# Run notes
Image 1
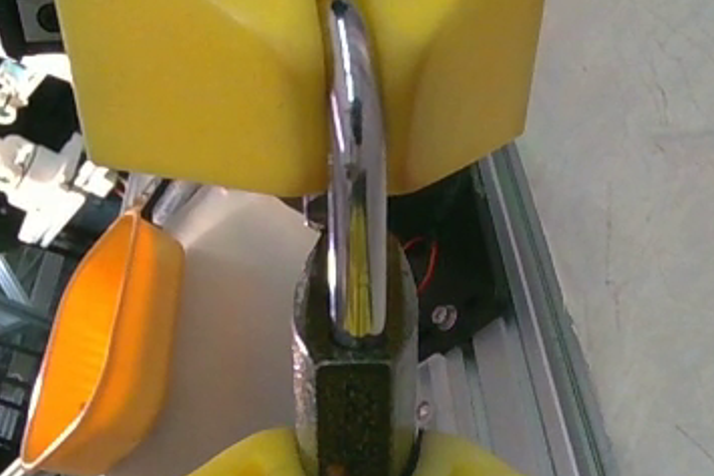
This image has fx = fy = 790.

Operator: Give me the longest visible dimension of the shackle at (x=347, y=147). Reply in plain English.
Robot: I make the shackle at (x=347, y=147) about 3.0 cm.
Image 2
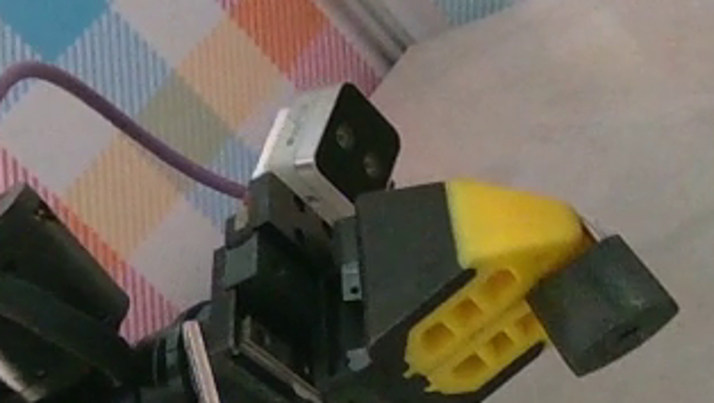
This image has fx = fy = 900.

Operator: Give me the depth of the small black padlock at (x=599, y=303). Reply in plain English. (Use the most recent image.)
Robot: Estimated at 23.7 cm.
